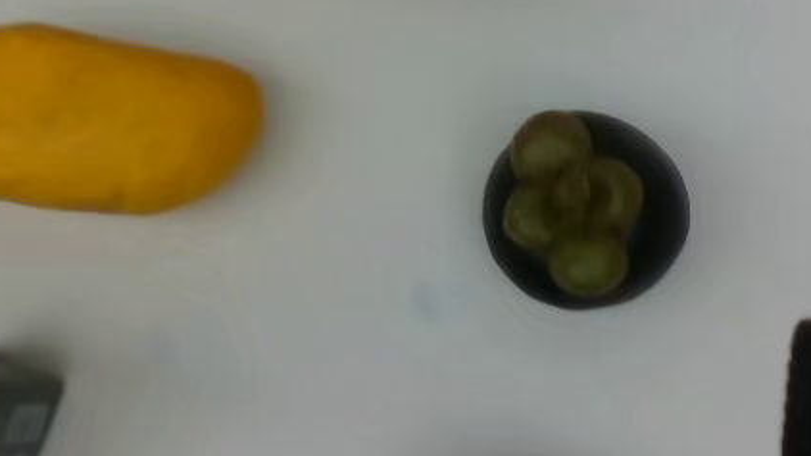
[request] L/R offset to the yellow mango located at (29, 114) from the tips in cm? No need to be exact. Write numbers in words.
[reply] ten centimetres left
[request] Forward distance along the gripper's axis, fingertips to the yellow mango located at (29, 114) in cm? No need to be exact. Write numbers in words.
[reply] twenty-five centimetres
